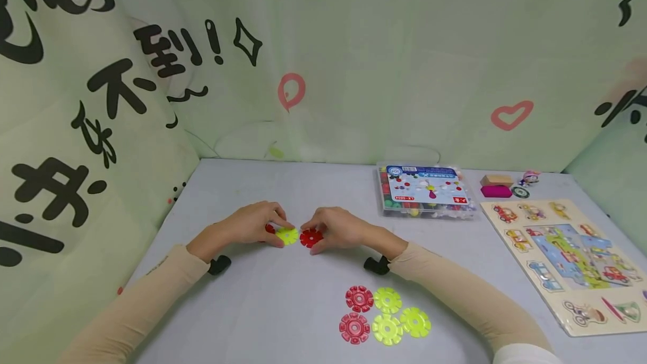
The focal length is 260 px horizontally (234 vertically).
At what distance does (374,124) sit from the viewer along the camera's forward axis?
60.3 cm

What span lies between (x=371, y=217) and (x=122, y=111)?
1.766ft

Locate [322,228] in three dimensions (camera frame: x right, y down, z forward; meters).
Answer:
(-0.003, 0.111, 0.550)

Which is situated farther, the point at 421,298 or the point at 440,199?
the point at 440,199

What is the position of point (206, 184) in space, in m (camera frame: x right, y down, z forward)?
(-0.294, 0.007, 0.642)

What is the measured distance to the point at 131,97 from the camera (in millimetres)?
460

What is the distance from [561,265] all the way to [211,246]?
2.133ft

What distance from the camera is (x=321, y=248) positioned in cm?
48.9

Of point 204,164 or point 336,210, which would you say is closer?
point 336,210

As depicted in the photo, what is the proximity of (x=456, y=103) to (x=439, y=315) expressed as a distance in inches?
18.14

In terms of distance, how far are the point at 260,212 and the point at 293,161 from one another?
0.260m

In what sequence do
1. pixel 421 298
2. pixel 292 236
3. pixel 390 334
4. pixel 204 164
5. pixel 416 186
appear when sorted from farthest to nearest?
pixel 204 164 → pixel 416 186 → pixel 292 236 → pixel 421 298 → pixel 390 334

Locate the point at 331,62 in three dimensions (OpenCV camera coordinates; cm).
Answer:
(1.6, -25.7, 50.3)

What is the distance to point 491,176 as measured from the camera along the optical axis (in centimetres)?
65.1

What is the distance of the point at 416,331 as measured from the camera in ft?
1.373

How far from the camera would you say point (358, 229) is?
447mm

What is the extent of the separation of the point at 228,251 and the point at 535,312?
559mm

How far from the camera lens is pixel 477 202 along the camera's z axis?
59.3 centimetres

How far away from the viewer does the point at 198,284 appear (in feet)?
1.484

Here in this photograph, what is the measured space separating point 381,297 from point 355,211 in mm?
211

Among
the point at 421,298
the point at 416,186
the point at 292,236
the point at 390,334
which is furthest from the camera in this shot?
the point at 416,186

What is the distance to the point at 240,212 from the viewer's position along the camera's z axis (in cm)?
49.1

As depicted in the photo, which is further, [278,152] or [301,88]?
[278,152]
